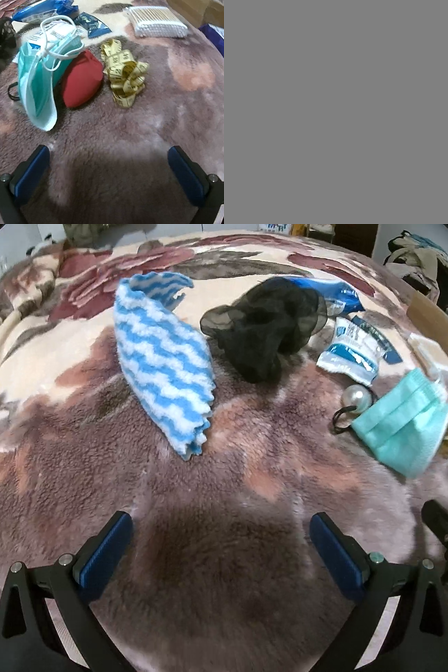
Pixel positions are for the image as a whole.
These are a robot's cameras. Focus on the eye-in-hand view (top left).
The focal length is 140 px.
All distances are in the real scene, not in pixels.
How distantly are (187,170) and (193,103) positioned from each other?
0.227ft

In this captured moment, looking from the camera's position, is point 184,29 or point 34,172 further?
point 184,29

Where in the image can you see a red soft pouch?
[83,79]

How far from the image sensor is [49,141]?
4.48 inches

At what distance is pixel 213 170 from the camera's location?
91 mm

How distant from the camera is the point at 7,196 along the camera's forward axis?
49mm

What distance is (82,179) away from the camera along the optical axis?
96 millimetres

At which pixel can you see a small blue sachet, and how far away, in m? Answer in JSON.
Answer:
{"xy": [95, 24], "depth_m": 0.194}

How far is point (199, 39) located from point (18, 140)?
0.291 m

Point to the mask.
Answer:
(37, 79)

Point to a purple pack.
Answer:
(221, 40)

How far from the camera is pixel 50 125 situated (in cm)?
11.6

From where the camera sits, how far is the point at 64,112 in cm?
12.8

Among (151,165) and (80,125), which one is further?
(80,125)

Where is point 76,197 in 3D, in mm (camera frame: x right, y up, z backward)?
(-25, -63, -90)

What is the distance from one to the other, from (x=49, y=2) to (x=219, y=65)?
0.956 ft

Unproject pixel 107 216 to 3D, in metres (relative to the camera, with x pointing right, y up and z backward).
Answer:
(-0.002, -0.076, -0.083)

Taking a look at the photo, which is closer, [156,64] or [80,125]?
[80,125]

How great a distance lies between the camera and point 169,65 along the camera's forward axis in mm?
145

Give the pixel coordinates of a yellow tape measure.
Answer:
[124, 72]

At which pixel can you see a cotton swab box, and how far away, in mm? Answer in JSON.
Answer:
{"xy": [157, 22], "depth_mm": 159}

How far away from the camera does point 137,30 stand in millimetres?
168

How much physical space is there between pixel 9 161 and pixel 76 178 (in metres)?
0.071
